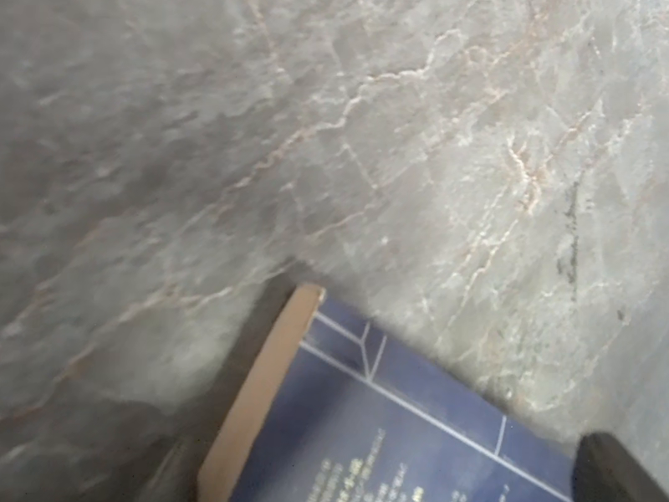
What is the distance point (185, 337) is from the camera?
0.344 feet

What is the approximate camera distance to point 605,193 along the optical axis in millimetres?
181

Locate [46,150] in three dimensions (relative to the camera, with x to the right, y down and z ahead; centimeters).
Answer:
(-4.4, -1.5, 8.7)

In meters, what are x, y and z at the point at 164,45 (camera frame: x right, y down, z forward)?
(-0.029, -0.033, 0.095)

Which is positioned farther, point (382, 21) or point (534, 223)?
point (534, 223)

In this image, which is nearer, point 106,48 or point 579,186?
point 106,48

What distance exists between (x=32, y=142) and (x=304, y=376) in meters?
0.06

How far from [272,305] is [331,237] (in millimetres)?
18

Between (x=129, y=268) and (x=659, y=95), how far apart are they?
193 millimetres

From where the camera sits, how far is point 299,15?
10.8 cm

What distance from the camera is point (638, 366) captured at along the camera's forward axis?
20.5cm

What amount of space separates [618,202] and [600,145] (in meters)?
0.02

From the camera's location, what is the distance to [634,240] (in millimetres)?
195

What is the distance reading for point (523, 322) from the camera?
0.530 ft

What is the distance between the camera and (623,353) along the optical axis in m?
0.20

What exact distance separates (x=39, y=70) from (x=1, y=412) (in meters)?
0.05

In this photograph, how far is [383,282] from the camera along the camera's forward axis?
0.425 feet

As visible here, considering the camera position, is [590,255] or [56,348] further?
[590,255]

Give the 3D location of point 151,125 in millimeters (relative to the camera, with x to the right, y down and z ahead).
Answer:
(-31, -20, 95)

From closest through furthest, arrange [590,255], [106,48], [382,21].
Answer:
[106,48]
[382,21]
[590,255]

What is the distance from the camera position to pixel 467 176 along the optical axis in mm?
141

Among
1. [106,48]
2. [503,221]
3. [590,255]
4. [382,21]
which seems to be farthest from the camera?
[590,255]
